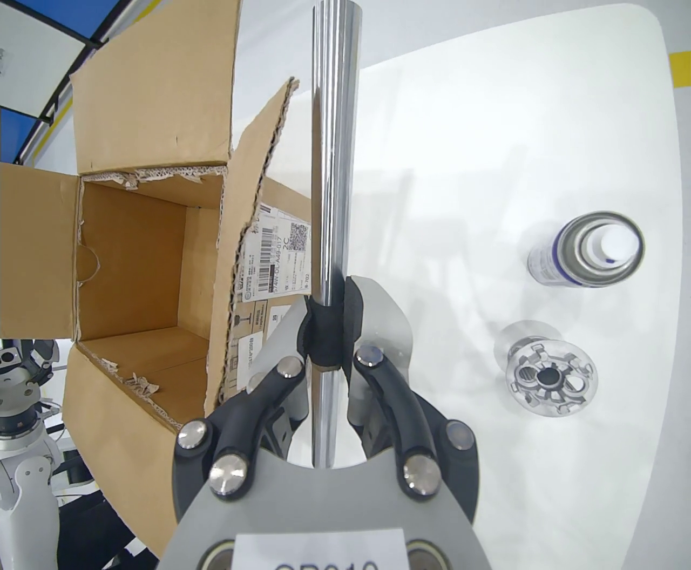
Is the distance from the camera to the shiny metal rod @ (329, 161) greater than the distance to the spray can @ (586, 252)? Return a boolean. false
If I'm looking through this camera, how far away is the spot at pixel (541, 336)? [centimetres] Close to 23.1 centimetres.
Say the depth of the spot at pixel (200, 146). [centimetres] I'd say 19.3 centimetres.
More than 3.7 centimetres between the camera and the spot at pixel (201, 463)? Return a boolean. true
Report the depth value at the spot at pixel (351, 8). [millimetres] 79 millimetres from the camera.
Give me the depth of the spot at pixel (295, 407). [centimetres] Roughly 8.3 centimetres from the viewpoint.
